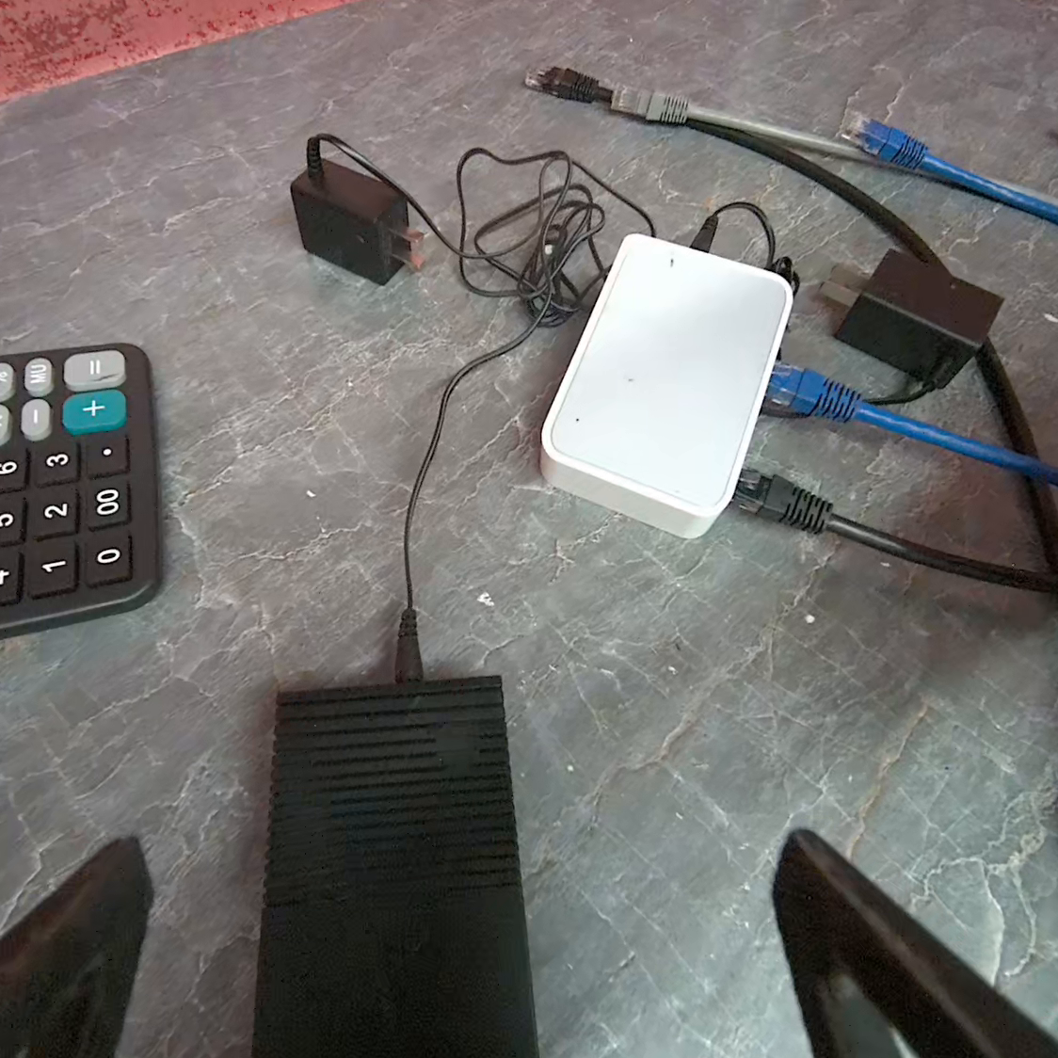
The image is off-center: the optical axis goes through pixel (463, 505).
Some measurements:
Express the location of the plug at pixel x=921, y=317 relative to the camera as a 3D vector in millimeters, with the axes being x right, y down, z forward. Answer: (189, -73, 259)
